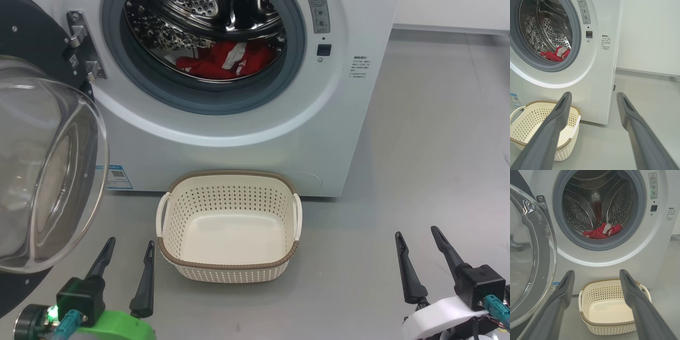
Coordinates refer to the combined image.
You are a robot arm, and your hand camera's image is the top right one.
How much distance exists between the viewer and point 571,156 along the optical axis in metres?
0.468

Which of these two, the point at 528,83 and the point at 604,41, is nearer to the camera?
the point at 604,41

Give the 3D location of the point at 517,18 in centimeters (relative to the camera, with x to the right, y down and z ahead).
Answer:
(-30.8, -26.8, 43.9)

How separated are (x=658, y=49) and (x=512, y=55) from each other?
3.030ft

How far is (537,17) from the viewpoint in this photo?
65.5 cm

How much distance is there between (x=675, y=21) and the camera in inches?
29.41

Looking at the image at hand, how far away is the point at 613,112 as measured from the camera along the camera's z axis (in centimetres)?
67.9

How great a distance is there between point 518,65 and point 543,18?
0.360m

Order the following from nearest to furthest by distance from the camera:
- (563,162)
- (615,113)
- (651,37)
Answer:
(563,162)
(615,113)
(651,37)

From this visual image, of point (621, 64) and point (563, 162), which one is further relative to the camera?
point (621, 64)

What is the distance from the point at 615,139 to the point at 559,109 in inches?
21.08

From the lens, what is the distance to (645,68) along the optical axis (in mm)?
986

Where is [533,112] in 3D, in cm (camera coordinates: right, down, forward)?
(-29.7, 13.4, 54.6)

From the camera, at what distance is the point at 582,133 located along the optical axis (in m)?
0.562

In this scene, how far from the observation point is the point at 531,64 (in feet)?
1.570

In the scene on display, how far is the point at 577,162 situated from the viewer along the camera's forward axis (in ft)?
1.483

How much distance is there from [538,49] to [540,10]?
28.1 centimetres

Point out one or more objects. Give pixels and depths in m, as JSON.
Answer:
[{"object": "white wall panel", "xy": [658, 35], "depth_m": 0.820}]
